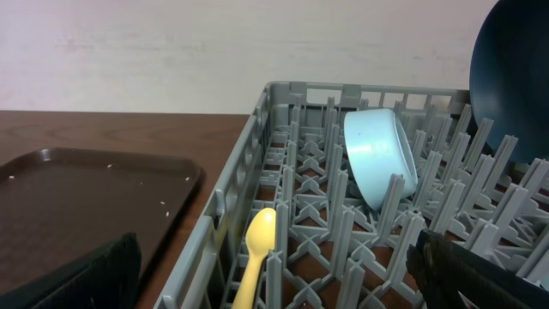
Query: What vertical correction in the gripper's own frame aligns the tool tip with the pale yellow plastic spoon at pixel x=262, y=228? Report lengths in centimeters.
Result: Move 10.9 cm down.
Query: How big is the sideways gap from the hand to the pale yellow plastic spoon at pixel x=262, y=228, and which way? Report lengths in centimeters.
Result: That's 1.1 cm left.
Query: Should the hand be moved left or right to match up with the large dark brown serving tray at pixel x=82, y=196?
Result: Left!
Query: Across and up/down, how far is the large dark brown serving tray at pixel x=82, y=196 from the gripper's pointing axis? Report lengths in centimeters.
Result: It's 25.7 cm left and 13.6 cm down.
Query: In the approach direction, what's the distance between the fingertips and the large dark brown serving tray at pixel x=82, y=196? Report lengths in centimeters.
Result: 24.2 cm along the approach axis.
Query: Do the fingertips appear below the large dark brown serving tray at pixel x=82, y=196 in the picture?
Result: Yes.
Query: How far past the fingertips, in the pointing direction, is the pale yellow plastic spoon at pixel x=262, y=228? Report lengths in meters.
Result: 0.146 m along the approach axis.
